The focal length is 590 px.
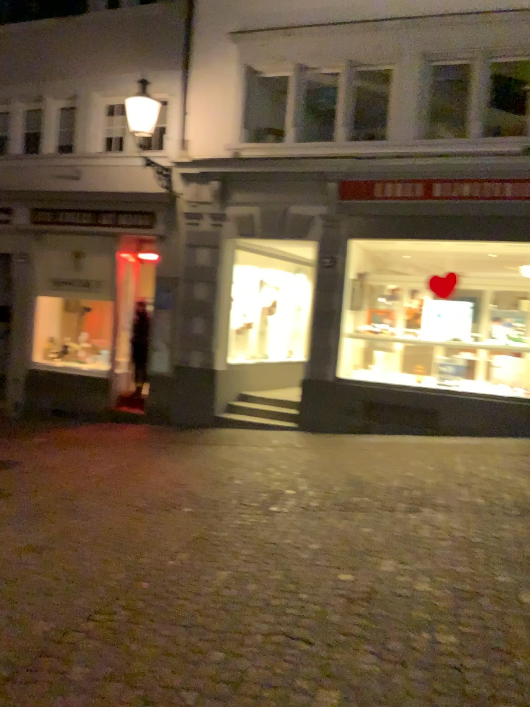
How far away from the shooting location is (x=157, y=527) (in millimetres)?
4270

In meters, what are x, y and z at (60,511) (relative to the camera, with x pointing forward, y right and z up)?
(4.65, -1.60, -1.30)

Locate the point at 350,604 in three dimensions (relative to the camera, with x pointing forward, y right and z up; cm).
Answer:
(301, 44, -132)

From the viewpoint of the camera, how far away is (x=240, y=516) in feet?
14.6

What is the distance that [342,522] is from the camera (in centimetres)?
434

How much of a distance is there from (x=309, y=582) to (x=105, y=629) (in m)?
1.12

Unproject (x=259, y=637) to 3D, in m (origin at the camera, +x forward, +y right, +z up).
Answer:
(2.69, -0.02, -1.33)

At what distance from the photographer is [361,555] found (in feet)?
12.2

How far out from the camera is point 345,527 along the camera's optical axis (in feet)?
13.9

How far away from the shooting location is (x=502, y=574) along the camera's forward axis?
11.1 ft

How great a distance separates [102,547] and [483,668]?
2.52 metres

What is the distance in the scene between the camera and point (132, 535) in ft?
13.6

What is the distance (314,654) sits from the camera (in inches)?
99.6

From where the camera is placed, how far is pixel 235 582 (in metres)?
3.31
